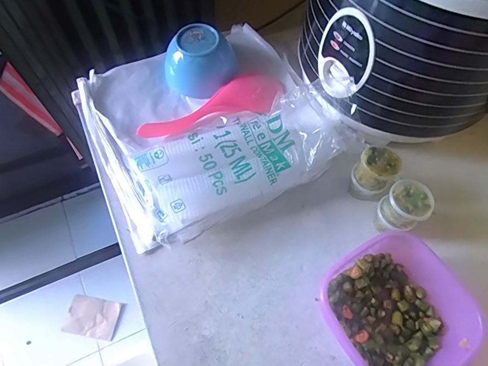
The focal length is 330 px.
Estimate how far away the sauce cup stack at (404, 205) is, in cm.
35.2
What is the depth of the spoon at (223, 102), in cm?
41.6
